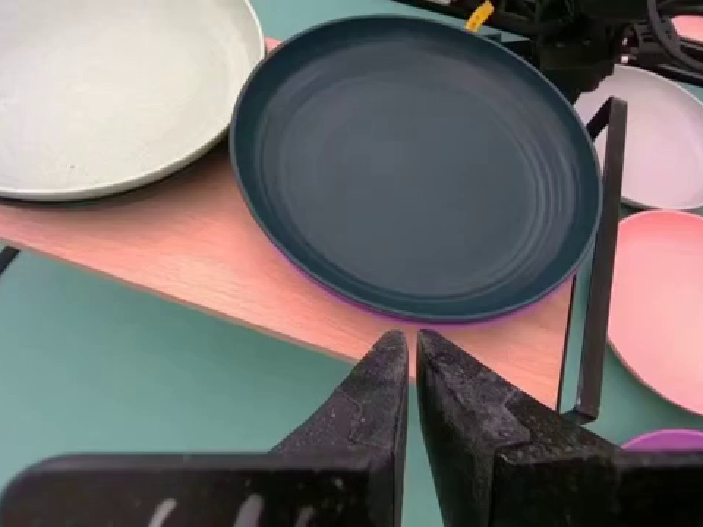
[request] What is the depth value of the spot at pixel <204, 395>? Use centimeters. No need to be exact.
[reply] 36
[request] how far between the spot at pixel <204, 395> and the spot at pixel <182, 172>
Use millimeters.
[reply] 176
